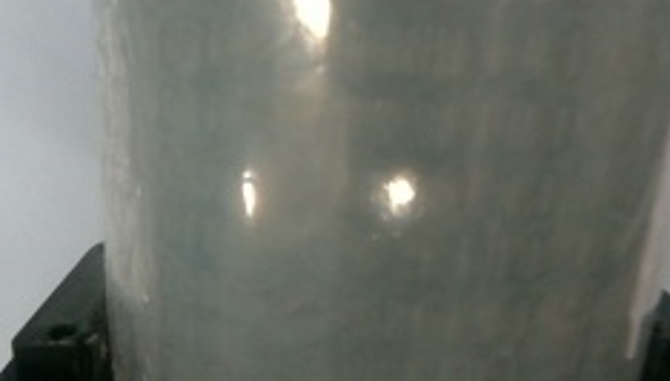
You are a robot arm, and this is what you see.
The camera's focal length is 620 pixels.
Operator: Of the two, pixel 78,30 and pixel 659,359, which one is farther back?
Robot: pixel 78,30
Operator: Pixel 47,158 vs pixel 167,316: how much deeper into the scene is the first? Measure in m.
Robot: 0.09
Operator: What distance is there between pixel 659,359 and pixel 167,316? Measure in m.
Robot: 0.06
Operator: Please tell me the depth of pixel 153,322 as seen from the camera. Measure in m.
Robot: 0.07
Operator: How far away from the viewer does pixel 190,216 sit? Measure in m.
Robot: 0.06
Operator: Compute the depth of pixel 456,328 in camera coordinates. Measure in m.
Robot: 0.06
Operator: Compute the norm of the vector from pixel 190,216 to pixel 78,30. Measure in m.
Robot: 0.12
